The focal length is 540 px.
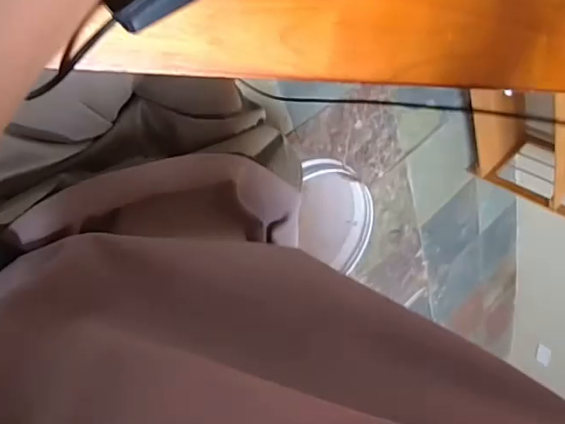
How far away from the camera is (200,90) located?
0.438 meters

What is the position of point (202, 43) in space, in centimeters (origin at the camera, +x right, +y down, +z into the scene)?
(-3.6, -7.5, 22.9)

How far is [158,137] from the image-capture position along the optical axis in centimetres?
40.2

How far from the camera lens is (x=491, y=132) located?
163.0 cm

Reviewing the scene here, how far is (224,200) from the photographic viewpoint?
0.420m

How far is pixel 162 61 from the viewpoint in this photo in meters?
0.222

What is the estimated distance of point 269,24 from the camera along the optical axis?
24.5 cm

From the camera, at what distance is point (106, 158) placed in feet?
1.222

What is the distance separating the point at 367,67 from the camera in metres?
0.293

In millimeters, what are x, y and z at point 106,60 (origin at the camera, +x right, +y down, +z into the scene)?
(-74, -62, 208)

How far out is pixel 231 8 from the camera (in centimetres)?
23.0
